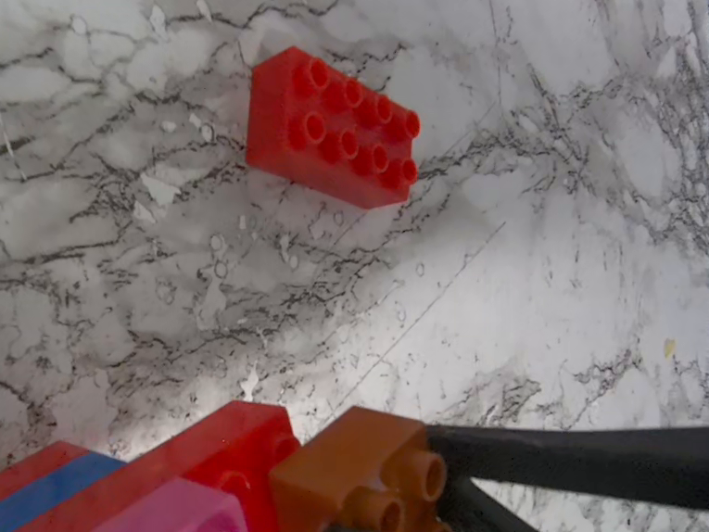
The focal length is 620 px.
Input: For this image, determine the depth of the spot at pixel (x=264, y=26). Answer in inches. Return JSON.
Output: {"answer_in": 8.1}
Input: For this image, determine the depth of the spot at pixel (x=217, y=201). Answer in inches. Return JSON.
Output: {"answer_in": 7.4}
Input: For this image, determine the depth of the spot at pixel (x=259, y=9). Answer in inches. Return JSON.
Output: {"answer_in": 8.1}
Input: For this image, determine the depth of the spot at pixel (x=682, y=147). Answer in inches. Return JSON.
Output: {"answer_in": 19.9}
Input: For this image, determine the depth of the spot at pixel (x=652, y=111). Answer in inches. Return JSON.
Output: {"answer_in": 18.2}
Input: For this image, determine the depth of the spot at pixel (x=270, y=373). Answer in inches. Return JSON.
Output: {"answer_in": 7.9}
